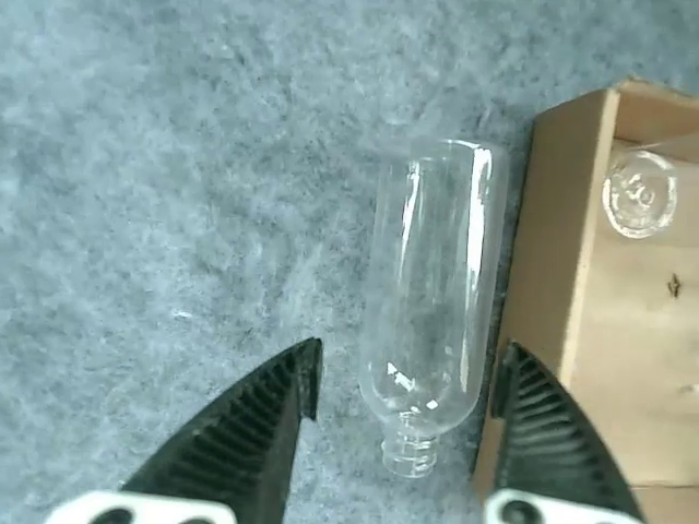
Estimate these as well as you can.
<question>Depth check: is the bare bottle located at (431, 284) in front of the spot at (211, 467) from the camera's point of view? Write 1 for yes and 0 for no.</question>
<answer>0</answer>
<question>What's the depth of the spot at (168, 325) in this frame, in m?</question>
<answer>0.165 m</answer>
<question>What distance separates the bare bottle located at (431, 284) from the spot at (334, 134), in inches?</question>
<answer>2.6 in</answer>
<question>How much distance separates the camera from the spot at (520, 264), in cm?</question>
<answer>18.8 cm</answer>
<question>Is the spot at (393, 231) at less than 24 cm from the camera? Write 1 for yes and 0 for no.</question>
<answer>1</answer>
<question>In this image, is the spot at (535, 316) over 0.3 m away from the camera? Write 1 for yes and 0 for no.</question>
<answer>0</answer>
